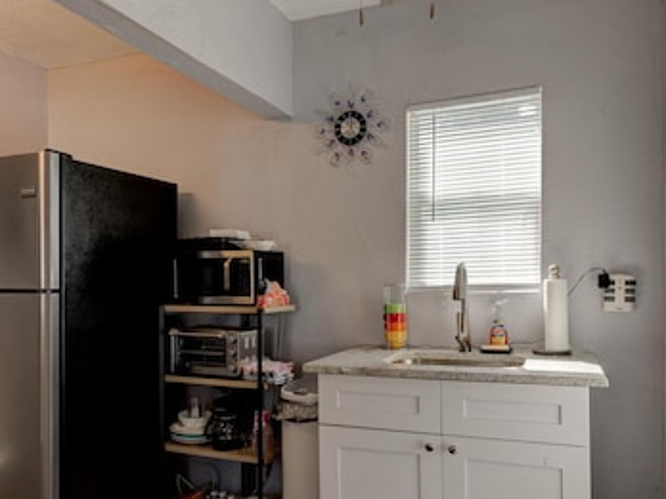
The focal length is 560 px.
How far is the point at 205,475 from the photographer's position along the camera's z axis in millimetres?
2894

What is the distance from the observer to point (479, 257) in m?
2.49

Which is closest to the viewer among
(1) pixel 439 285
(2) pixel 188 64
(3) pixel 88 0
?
(3) pixel 88 0

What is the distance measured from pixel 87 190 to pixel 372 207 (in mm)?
1280

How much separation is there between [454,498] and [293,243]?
4.67 ft

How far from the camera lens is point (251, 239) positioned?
2.80 meters

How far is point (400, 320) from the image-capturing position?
2.47m

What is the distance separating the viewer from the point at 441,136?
2590mm

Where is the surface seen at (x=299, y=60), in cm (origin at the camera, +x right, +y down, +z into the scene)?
(-17, -94, 285)

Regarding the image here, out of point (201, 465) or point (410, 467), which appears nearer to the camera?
point (410, 467)

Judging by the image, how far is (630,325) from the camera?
221 centimetres

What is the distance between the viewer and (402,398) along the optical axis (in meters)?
1.96

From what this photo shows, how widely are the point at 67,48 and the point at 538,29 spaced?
2461 mm

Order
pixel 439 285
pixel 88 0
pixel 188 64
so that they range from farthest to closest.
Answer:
pixel 439 285 > pixel 188 64 > pixel 88 0

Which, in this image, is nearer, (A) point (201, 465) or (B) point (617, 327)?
(B) point (617, 327)

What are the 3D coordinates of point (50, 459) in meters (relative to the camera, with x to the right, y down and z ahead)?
(-1.15, 0.86, 2.26)

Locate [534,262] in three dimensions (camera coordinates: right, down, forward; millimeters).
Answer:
(865, 61, 2388)

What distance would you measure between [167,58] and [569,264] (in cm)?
177

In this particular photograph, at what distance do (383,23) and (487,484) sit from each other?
6.74 feet

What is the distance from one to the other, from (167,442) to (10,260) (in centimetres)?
109

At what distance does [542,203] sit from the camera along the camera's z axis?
2373 mm

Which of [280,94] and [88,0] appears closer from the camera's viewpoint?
[88,0]

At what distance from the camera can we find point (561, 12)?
2388mm
